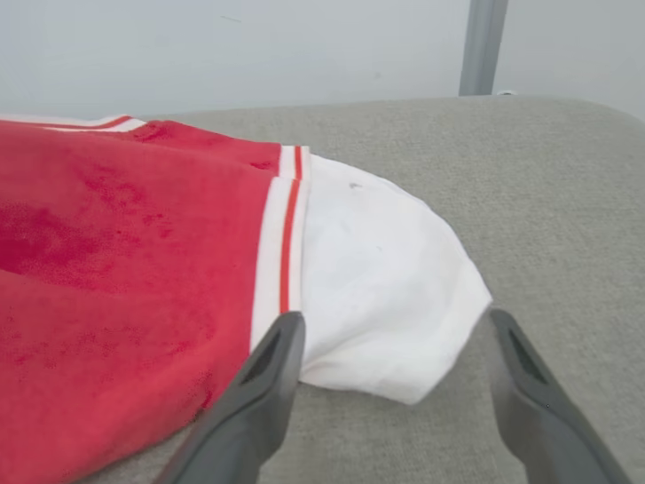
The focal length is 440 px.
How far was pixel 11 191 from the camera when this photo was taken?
0.181m

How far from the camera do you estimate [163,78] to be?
502 mm

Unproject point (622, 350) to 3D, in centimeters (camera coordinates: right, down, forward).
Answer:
(13.3, 4.8, 17.8)

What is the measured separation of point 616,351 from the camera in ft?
0.583

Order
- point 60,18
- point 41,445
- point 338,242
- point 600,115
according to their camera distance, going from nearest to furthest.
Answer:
point 41,445 < point 338,242 < point 600,115 < point 60,18

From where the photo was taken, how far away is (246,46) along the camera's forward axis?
0.484 meters

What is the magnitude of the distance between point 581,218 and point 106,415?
0.814ft

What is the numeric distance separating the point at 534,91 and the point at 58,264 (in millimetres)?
611

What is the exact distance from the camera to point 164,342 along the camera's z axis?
0.529ft

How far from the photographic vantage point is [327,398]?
0.565 feet

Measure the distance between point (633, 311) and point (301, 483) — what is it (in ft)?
0.553

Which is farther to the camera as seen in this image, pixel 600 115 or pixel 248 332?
pixel 600 115

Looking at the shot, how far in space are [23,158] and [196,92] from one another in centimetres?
35.8

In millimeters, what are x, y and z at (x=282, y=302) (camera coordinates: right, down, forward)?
(-14, 22, 163)

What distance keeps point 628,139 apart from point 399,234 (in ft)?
0.839

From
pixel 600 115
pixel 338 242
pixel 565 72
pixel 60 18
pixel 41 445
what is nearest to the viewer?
pixel 41 445

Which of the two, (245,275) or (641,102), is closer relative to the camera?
(245,275)

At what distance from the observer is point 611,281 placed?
0.205 m

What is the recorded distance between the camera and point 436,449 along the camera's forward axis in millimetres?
155

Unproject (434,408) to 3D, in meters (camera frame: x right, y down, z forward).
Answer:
(0.044, 0.065, 0.166)

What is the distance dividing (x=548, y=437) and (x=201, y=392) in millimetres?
120

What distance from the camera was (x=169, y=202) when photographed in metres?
0.192

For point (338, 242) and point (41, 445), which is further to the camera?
point (338, 242)
